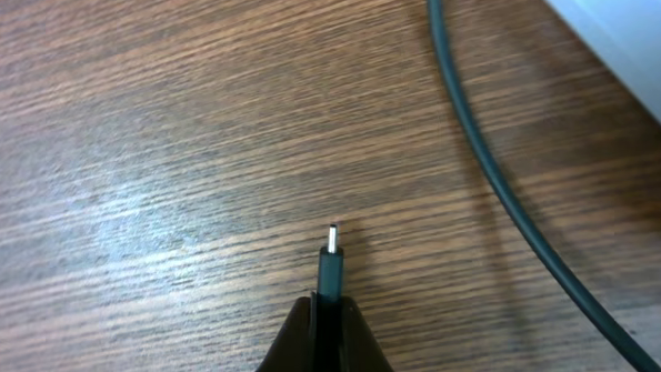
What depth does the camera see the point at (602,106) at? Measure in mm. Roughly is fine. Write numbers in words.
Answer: ninety-eight millimetres
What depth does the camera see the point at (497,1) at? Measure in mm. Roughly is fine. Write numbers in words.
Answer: one hundred three millimetres
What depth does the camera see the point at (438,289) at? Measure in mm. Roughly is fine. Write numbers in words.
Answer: one hundred millimetres
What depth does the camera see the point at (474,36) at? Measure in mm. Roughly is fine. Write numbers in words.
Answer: one hundred three millimetres
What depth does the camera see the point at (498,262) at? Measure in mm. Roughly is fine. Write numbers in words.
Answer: ninety-nine millimetres
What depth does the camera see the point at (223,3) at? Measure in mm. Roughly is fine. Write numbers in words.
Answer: one hundred thirteen millimetres
